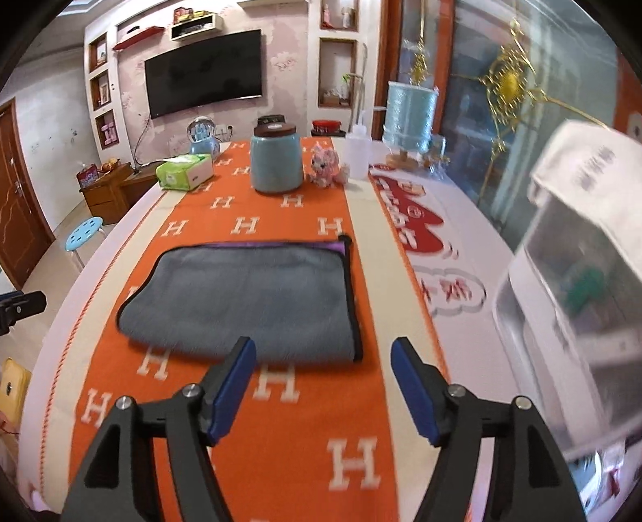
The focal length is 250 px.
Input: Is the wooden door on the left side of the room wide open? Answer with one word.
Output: No
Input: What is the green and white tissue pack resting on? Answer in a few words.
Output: The table with the orange runner
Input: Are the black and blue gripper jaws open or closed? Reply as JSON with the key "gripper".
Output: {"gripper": "open"}
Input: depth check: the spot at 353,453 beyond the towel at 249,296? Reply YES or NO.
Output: NO
